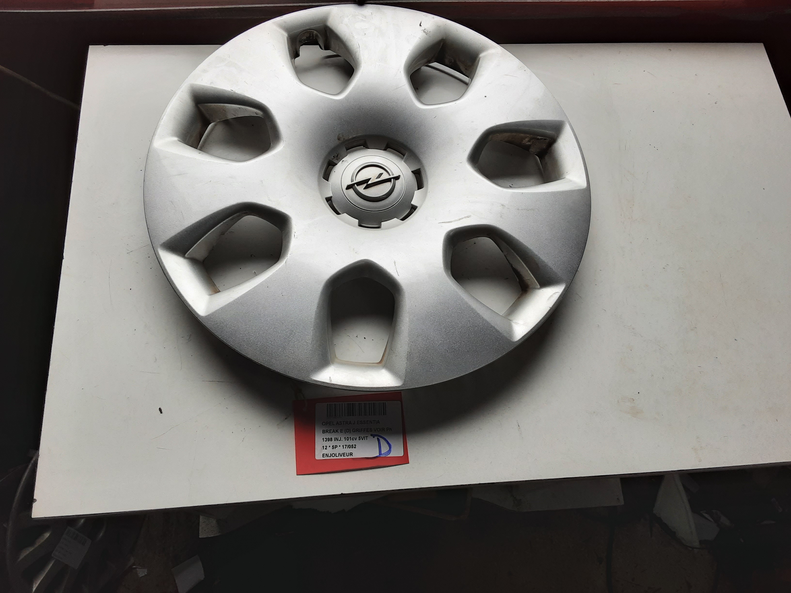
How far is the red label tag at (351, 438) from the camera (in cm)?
55.6
